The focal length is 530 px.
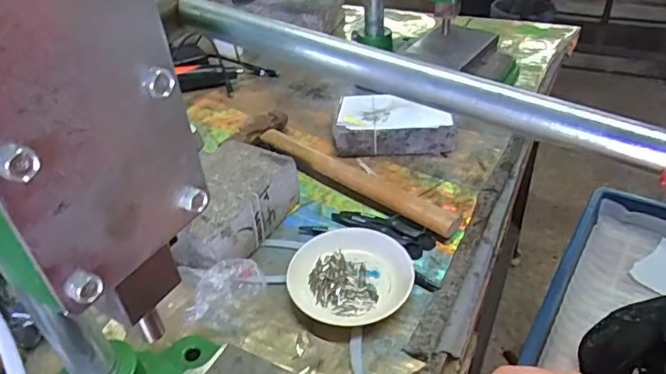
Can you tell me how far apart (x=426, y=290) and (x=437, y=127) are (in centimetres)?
22.8

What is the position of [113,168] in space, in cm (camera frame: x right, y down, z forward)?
(-7.9, -0.7, 19.3)

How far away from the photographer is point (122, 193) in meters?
0.199

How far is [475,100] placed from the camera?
7.70 inches

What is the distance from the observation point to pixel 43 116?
164 mm

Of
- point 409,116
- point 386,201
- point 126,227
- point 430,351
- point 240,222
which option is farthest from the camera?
point 409,116

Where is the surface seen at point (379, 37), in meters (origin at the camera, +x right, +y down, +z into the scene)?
(0.071, -0.232, 0.823)

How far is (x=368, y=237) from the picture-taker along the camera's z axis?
1.795ft

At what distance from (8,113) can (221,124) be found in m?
0.622

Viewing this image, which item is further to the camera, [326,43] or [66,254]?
[326,43]

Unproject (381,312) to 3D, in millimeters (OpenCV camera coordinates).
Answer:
(44, 115, 489)

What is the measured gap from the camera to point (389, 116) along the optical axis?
0.675 meters

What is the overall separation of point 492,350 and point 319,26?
70.0 cm

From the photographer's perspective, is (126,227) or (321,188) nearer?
(126,227)

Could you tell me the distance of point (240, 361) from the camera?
0.406m

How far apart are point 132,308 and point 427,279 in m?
0.339

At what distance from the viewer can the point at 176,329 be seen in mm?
481

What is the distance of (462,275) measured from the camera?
0.506 metres

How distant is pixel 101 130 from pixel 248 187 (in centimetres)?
37.0

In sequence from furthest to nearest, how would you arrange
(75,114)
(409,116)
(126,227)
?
(409,116) → (126,227) → (75,114)

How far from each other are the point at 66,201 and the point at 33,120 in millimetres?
30

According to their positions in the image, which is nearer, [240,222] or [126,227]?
[126,227]

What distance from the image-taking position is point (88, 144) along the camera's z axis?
0.592 feet
